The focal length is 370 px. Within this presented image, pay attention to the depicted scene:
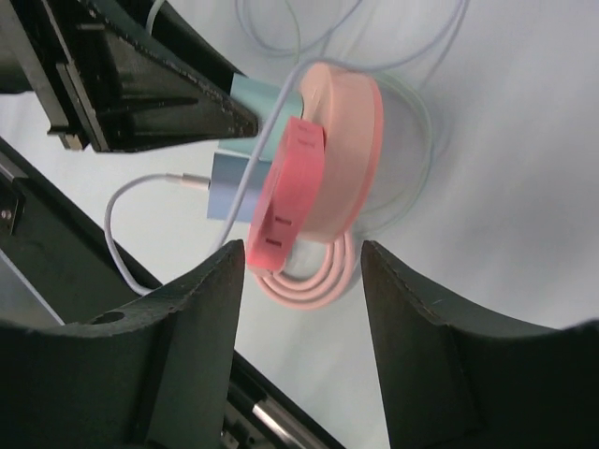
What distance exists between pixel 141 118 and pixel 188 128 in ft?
0.080

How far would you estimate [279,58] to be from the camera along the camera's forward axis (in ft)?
1.142

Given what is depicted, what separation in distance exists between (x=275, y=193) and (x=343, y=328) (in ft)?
0.661

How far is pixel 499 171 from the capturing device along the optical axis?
0.269 meters

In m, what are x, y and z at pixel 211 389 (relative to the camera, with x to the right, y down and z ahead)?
(-0.030, 0.054, 0.104)

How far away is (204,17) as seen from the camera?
0.386 meters

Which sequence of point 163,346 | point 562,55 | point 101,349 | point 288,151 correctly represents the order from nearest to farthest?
1. point 101,349
2. point 163,346
3. point 288,151
4. point 562,55

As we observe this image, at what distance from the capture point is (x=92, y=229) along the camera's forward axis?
45.5cm

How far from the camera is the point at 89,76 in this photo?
7.23 inches

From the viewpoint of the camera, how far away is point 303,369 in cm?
33.7

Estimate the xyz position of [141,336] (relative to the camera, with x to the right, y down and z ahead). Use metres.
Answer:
(-0.030, 0.023, 0.062)

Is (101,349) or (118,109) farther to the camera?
(118,109)

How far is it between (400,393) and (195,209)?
1.092ft

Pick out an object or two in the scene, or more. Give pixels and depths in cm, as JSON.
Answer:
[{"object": "red plug", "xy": [291, 187], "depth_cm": 15.6}, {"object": "lavender plug", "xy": [229, 192], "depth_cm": 21.2}]

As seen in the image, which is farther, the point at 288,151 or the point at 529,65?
the point at 529,65

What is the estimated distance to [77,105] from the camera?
0.624 feet

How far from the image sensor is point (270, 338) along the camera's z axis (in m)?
0.353

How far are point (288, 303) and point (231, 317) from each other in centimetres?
20.4
